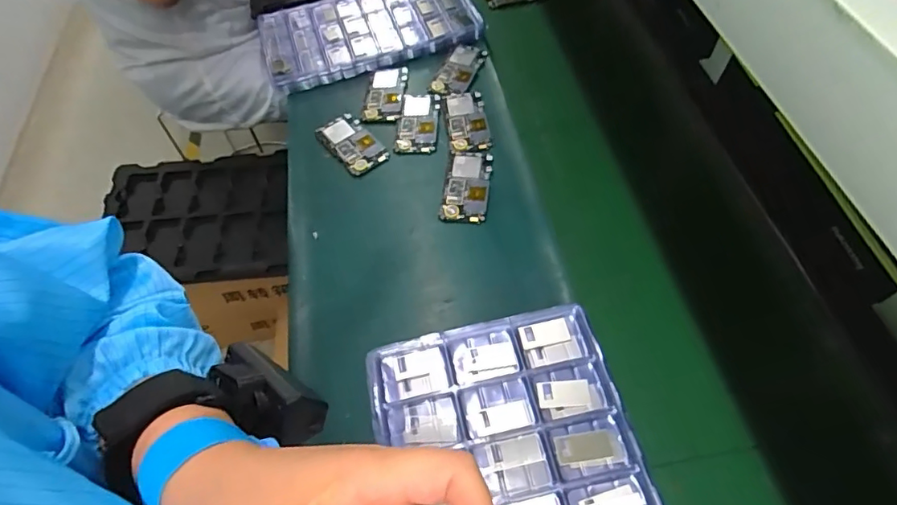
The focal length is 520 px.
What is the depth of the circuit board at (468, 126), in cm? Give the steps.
Edge pixels: (468, 92), (468, 151)
Real size ≈ 9.0 cm
Size in pixels = 151 - 92 = 59 px
Depth = focal length × real size / size in pixels = 520 × 9.0 / 59 = 79.3 cm
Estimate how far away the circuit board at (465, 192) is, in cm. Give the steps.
Edge pixels: (470, 152), (461, 221)
Real size ≈ 9.9 cm
Size in pixels = √((470 - 461)² + (221 - 152)²) = 70 px
Depth = focal length × real size / size in pixels = 520 × 9.9 / 70 = 73.5 cm
